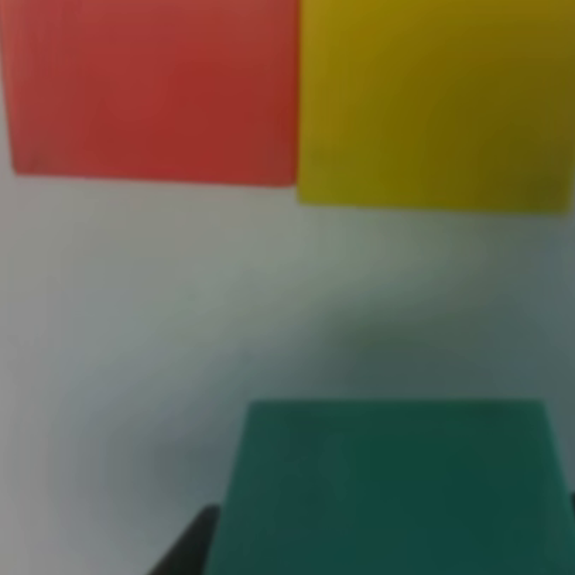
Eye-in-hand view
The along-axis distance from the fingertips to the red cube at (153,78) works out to three centimetres.
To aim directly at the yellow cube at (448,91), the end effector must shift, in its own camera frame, up.
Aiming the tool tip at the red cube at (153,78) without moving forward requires three centimetres left and six centimetres up.
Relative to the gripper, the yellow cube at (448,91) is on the right.
